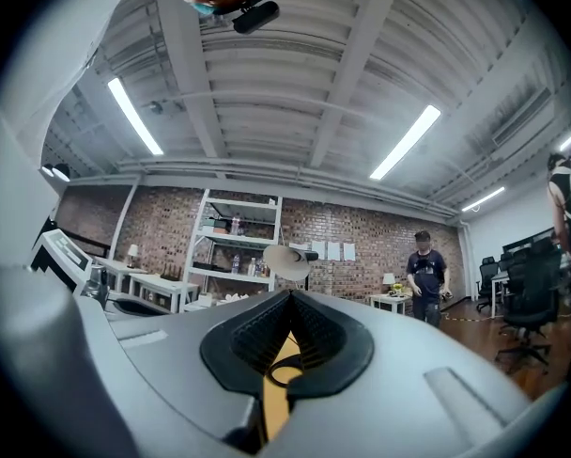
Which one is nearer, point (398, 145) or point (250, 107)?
point (398, 145)

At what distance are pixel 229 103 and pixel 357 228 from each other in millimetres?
2753

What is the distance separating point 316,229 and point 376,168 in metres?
1.258

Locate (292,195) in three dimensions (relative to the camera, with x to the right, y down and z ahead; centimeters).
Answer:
(12.2, -59.5, 243.8)

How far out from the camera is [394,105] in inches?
42.97

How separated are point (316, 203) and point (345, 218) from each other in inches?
22.69

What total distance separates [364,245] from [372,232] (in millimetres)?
328

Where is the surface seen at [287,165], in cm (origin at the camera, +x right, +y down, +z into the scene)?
(3.0, -92.9, 197.4)

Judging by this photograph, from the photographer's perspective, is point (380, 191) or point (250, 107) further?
point (380, 191)

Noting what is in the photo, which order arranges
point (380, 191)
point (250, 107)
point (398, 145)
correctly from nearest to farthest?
point (398, 145) < point (250, 107) < point (380, 191)

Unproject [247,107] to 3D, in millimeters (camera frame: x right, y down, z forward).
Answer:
(-500, -1531, 1427)

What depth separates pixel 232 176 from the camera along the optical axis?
2.460 metres

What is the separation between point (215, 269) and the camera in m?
1.515

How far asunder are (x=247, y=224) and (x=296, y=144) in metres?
1.473

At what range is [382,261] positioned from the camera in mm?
2223

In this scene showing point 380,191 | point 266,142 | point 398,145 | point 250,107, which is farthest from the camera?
point 380,191

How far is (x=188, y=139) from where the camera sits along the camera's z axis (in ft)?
6.282

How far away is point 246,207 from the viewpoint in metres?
1.700

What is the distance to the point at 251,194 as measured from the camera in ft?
7.851

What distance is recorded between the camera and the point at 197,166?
6.641 ft

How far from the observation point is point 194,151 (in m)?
2.196

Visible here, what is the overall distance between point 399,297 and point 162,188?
4.440m

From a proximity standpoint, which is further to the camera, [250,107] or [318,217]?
[318,217]
